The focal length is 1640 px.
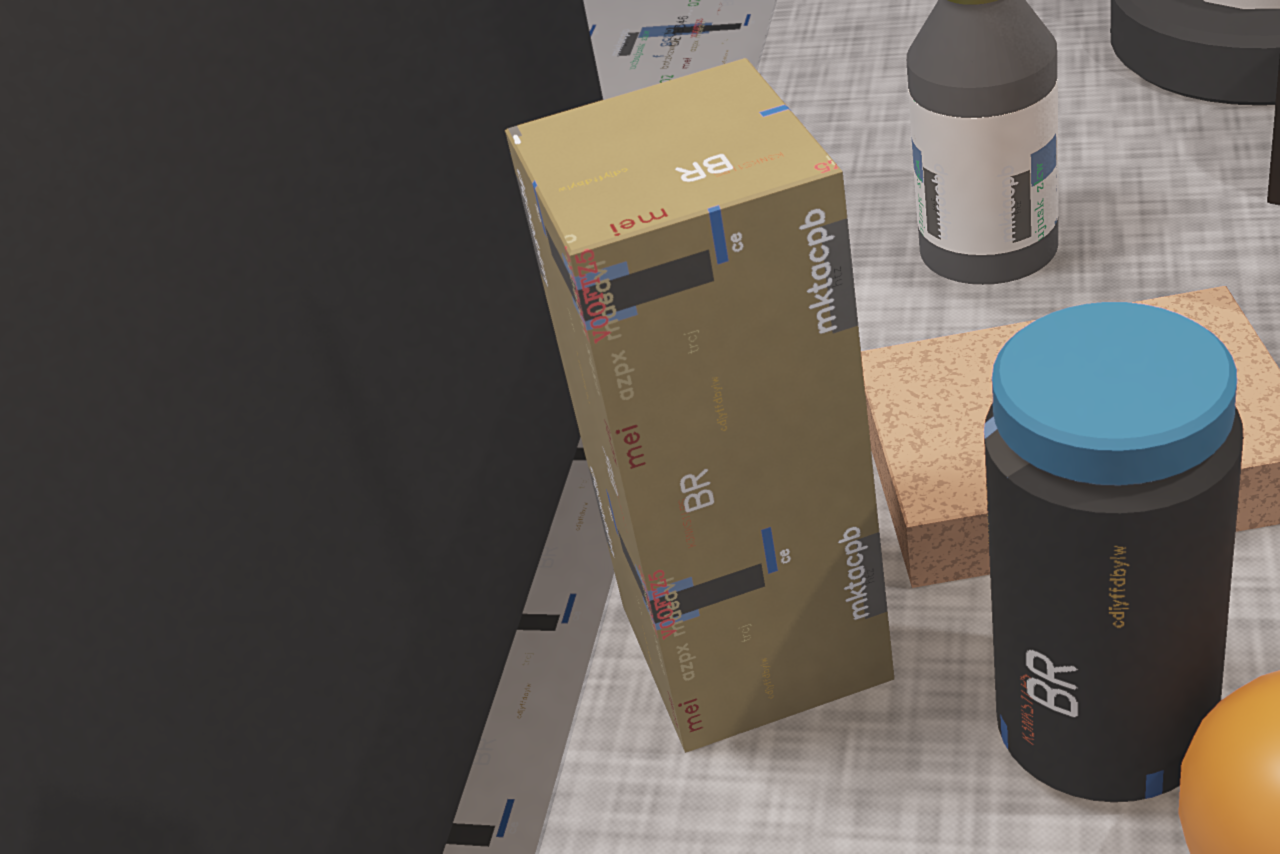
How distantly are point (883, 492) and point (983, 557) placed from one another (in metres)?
0.06

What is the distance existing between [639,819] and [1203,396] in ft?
0.70

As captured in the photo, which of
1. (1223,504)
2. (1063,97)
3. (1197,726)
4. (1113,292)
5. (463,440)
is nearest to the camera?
(1223,504)

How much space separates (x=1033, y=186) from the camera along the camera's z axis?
2.145 ft

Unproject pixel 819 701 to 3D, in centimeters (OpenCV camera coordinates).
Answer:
(5.7, 8.7, 51.9)

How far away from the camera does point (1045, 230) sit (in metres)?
0.67

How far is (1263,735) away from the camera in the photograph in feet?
1.34

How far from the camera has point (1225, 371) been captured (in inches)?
15.78

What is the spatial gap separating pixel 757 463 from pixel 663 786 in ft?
0.39

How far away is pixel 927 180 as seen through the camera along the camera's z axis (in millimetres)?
664

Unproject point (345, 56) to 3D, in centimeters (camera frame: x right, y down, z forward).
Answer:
(-20.1, -25.3, 111.7)

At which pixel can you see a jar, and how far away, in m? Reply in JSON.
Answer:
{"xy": [1110, 543], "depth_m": 0.405}

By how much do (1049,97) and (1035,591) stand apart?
275 millimetres

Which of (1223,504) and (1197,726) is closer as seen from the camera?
(1223,504)

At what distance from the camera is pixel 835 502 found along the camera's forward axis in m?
0.47

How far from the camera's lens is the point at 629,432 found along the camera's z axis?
17.08 inches

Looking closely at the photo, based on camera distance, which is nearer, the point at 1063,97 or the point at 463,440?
the point at 1063,97

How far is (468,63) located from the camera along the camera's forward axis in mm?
1348
